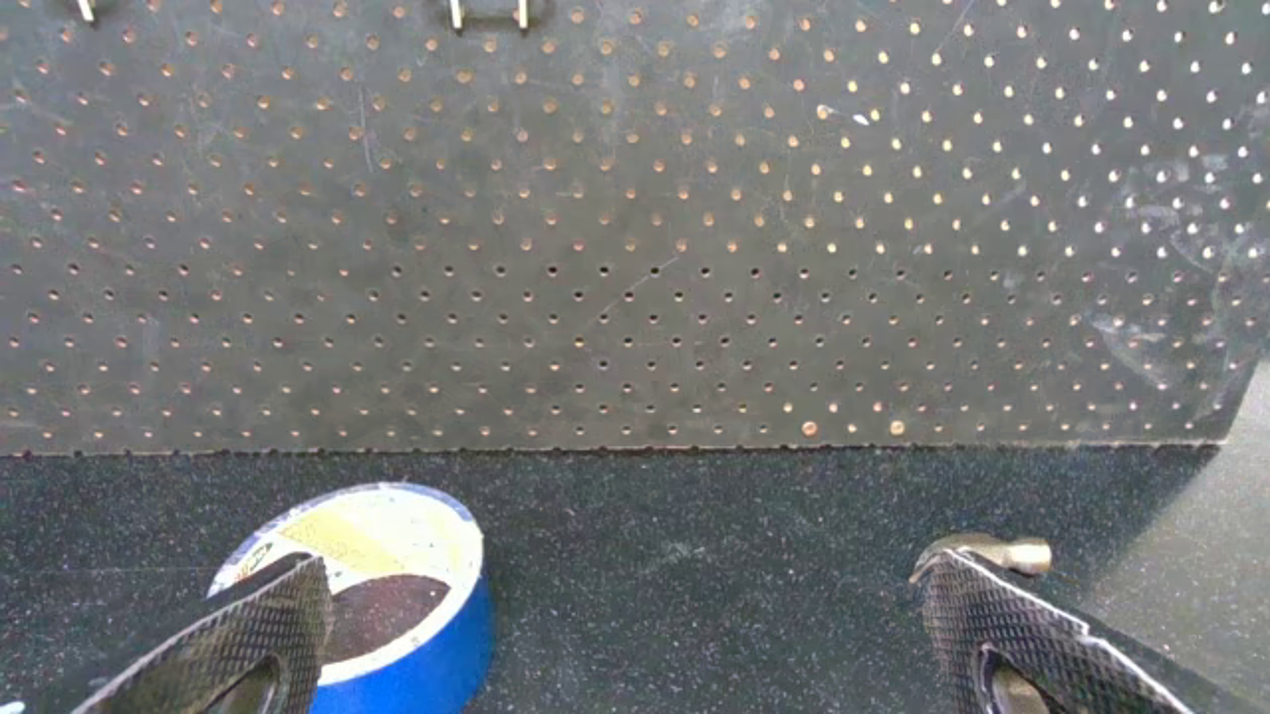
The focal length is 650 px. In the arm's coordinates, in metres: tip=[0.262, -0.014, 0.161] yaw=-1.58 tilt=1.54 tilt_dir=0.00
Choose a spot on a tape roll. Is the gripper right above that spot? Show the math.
Tape roll: at (389, 532)
Going straight down, the gripper lands: below the image
Gap right in the image ≈ -0.100 m
Gap up in the image ≈ 0.126 m
Image right, in the arm's axes = (cos(yaw), sin(yaw)) = (cos(-1.58), sin(-1.58)) = (-0.009, -1.000)
Image up, in the arm's axes = (-sin(yaw), cos(yaw)) = (1.000, -0.009)
Move = gap right × image right + gap up × image up = -0.100 × (-0.009, -1.000) + 0.126 × (1.000, -0.009) = (0.127, 0.099) m
Target = tip + move = (0.262, -0.014) + (0.127, 0.099) = (0.389, 0.085) m
Length of the move = √(0.127² + 0.099²) = 0.161 m
Lined up (within 0.02 m)? 0.161 ≥ 0.02, so no
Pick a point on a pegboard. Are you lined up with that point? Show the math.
Pegboard: at (721, 221)
Going straight down, the gripper lands: below the image
Gap right in the image ≈ 0.039 m
Gap up in the image ≈ 0.240 m
Image right, in the arm's axes = (cos(yaw), sin(yaw)) = (cos(-1.58), sin(-1.58)) = (-0.009, -1.000)
Image up, in the arm's axes = (-sin(yaw), cos(yaw)) = (1.000, -0.009)
Move = gap right × image right + gap up × image up = 0.039 × (-0.009, -1.000) + 0.240 × (1.000, -0.009) = (0.240, -0.041) m
Target = tip + move = (0.262, -0.014) + (0.240, -0.041) = (0.502, -0.055) m
Length of the move = √(0.240² + (-0.041)²) = 0.243 m
Lined up (within 0.02 m)? 0.243 ≥ 0.02, so no
